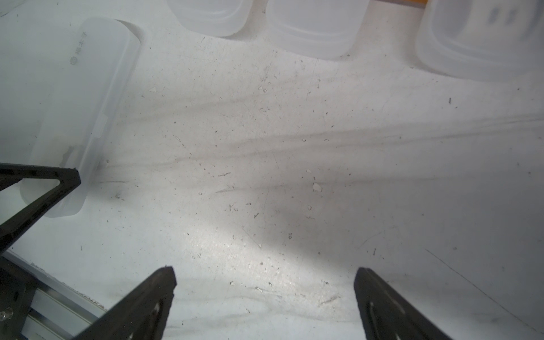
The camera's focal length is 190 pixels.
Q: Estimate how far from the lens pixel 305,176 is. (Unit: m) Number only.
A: 0.177
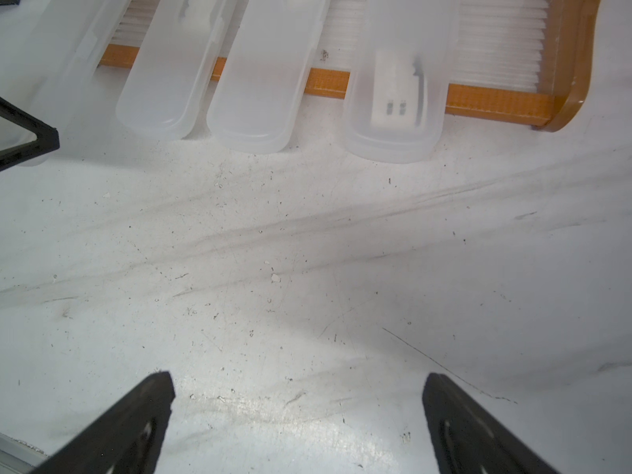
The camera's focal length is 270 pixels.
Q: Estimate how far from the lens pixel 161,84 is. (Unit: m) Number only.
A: 0.244
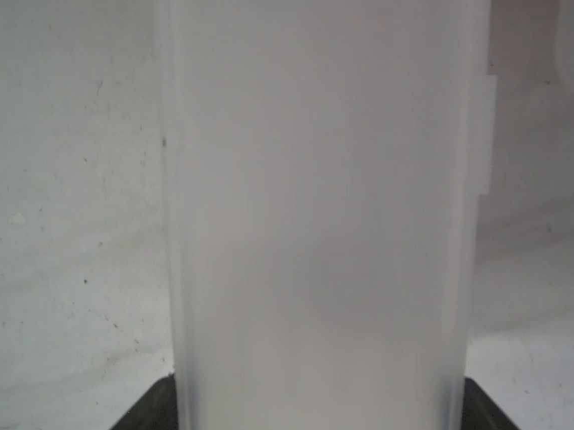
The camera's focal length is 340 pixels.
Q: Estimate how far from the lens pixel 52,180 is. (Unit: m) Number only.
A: 0.178
